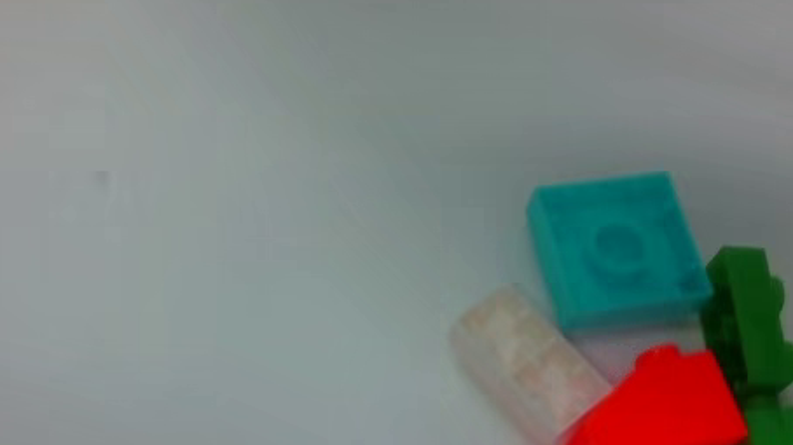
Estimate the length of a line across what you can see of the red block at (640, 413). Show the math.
Actual size ≈ 3.2 cm
Edge pixels: (576, 426), (730, 395)
Size in pixels = √((730 − 576)² + (426 − 395)²) = 157 px
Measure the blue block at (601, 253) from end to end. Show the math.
Actual size ≈ 3.3 cm
Edge pixels: (541, 261), (693, 242)
Size in pixels = √((693 − 541)² + (261 − 242)²) = 153 px
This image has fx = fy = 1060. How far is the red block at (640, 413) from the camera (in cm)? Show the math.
Depth = focal length × actual size / size in pixels = 1060 × 3.2 / 157 = 21.6 cm
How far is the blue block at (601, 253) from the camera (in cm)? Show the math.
Depth = focal length × actual size / size in pixels = 1060 × 3.3 / 153 = 22.9 cm
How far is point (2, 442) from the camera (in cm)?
20.9
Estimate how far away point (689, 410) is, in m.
0.21
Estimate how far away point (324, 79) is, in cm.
25.7
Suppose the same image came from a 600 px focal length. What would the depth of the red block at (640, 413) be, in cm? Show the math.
Depth = focal length × actual size / size in pixels = 600 × 3.2 / 157 = 12.2 cm
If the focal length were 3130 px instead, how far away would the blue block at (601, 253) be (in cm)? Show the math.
Depth = focal length × actual size / size in pixels = 3130 × 3.3 / 153 = 67.5 cm
